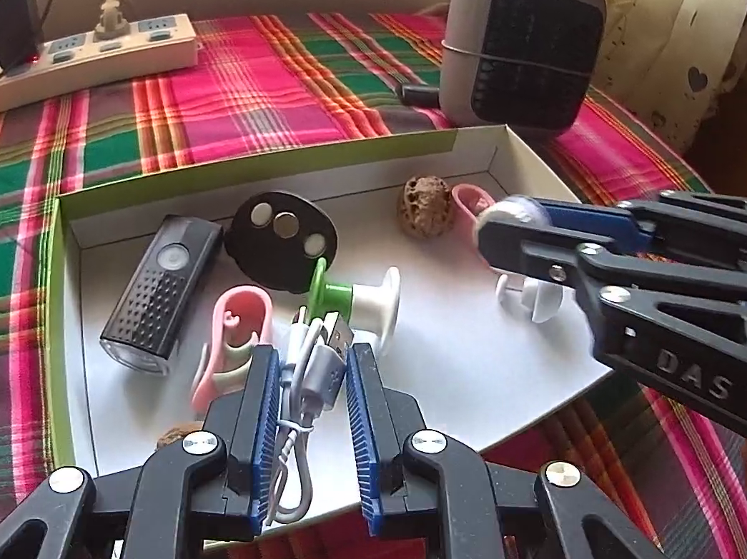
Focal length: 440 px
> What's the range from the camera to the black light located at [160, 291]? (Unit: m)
0.153 meters
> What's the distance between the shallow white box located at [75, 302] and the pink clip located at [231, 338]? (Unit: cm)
7.1 centimeters
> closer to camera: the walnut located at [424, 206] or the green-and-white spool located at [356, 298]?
The green-and-white spool
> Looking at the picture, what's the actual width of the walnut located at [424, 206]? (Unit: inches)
1.1 inches
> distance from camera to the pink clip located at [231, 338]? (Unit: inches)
6.1 inches
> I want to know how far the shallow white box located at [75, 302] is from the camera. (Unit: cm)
16.4 centimeters
